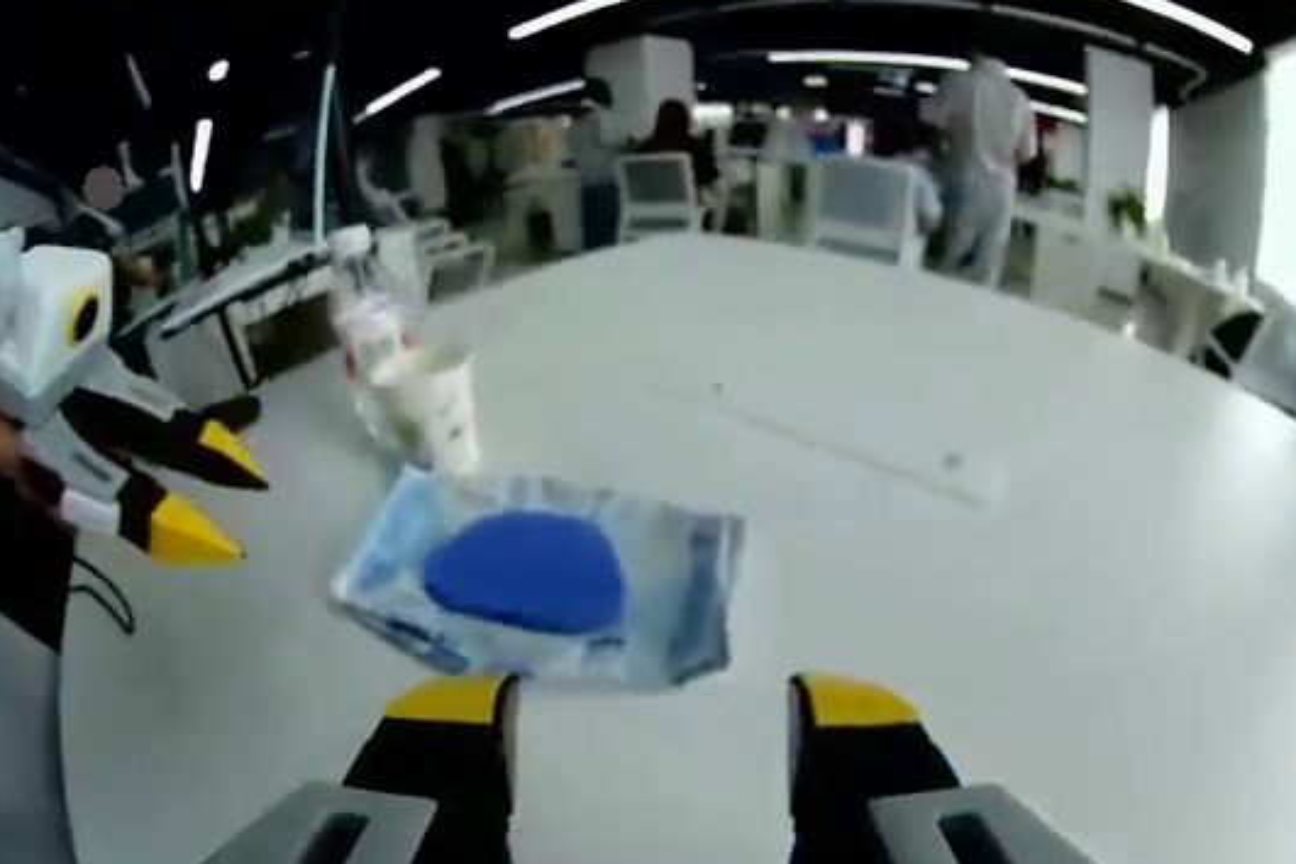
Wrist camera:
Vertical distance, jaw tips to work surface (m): 0.08
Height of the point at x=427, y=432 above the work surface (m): 0.04
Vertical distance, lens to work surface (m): 0.20
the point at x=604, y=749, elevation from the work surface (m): 0.00
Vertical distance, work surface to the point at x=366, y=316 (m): 0.11
